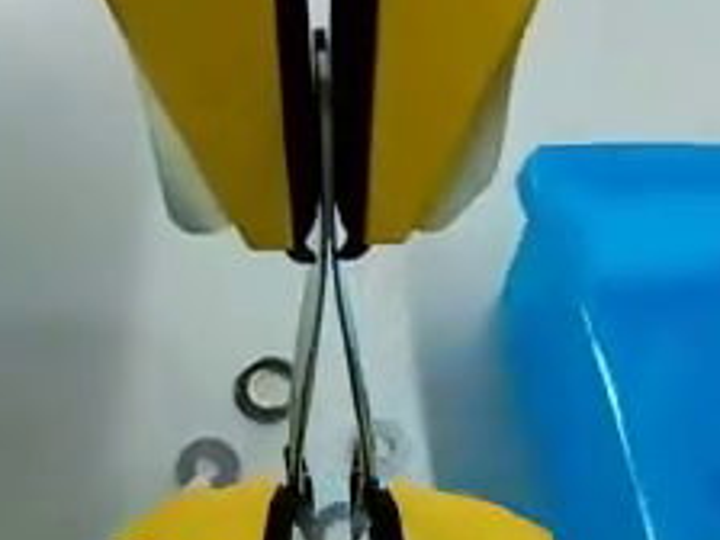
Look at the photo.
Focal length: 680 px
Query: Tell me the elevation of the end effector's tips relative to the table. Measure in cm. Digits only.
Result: 3.0
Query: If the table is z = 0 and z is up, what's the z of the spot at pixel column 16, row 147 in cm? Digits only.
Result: 0.0
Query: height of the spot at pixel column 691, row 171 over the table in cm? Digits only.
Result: 4.8
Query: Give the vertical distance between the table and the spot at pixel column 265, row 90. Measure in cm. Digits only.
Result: 12.9
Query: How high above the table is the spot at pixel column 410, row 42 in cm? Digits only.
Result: 13.3
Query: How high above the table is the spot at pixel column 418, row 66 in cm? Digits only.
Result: 13.1
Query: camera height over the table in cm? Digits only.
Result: 16.3
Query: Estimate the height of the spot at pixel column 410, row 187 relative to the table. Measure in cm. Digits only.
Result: 12.2
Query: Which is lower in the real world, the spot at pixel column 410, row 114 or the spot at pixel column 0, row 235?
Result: spot at pixel column 0, row 235
